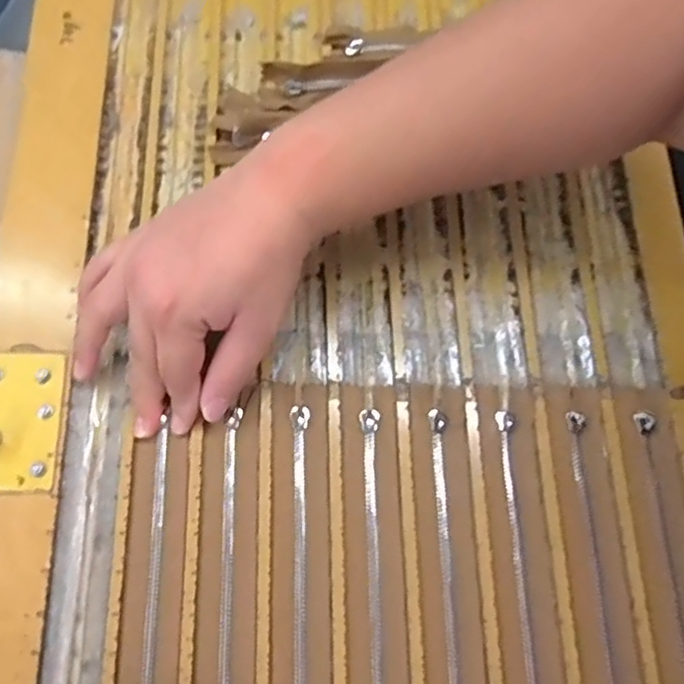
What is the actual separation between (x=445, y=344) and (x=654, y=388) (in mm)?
128

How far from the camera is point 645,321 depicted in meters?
0.41

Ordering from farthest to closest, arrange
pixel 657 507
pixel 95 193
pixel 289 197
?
pixel 95 193 > pixel 657 507 > pixel 289 197

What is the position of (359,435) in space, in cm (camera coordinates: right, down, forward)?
(1.0, 5.7, 36.4)

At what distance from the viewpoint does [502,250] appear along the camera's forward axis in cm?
42.1

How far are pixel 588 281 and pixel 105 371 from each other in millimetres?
314

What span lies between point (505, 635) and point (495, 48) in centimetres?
31.1

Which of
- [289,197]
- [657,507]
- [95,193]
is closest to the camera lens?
[289,197]

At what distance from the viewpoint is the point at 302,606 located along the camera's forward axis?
0.33 m

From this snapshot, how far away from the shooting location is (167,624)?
12.24 inches

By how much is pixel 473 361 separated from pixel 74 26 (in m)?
0.38

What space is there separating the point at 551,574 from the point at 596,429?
0.09 metres

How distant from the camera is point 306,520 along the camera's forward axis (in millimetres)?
342

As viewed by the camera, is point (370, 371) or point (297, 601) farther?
point (370, 371)

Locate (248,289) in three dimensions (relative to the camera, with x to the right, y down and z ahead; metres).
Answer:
(-0.049, -0.026, 0.313)

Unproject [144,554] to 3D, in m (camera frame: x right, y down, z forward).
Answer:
(-0.111, 0.120, 0.324)

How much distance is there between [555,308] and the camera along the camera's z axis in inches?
16.22

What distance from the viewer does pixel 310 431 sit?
0.36 meters

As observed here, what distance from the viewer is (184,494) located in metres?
0.34

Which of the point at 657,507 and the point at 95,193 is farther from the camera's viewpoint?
the point at 95,193

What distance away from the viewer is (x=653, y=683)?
1.093 ft

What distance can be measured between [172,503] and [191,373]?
3.08 inches

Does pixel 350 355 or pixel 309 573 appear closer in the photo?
pixel 309 573
